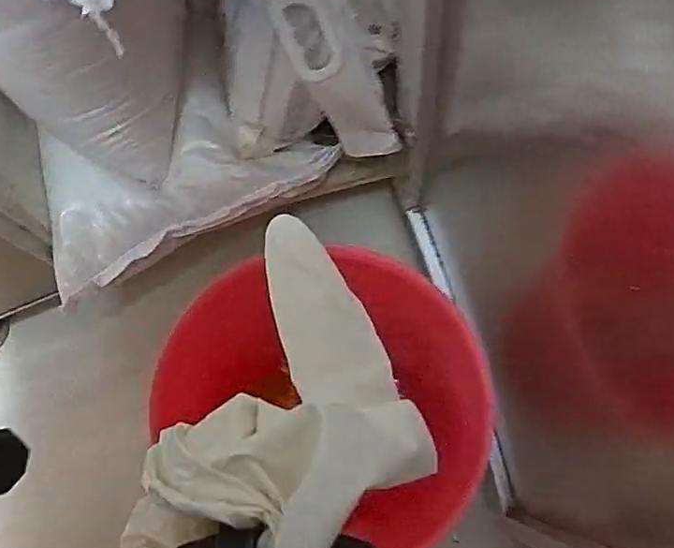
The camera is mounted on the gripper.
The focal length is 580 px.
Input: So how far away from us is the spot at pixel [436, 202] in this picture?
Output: Roughly 19.0 inches.
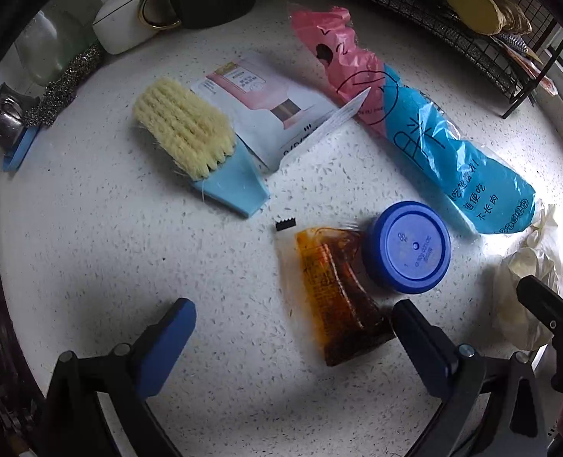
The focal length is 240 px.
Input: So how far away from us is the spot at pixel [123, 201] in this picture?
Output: Roughly 5.3 inches.
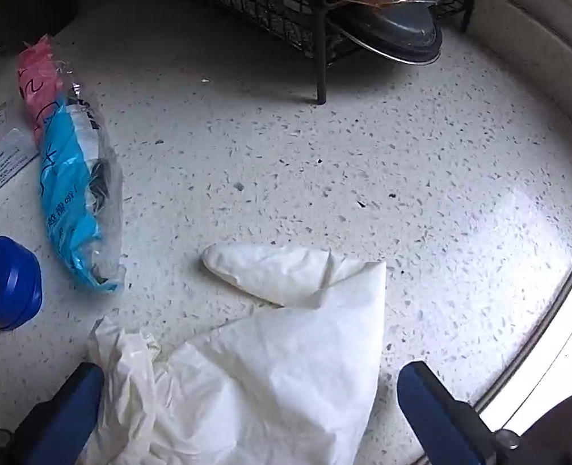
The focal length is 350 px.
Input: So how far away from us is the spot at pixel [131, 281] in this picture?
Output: Roughly 5.3 inches.
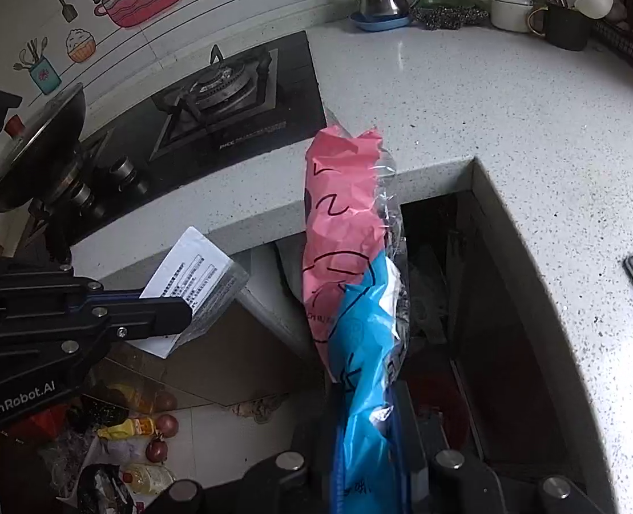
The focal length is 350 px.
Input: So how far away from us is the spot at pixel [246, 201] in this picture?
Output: Roughly 14.3 inches.
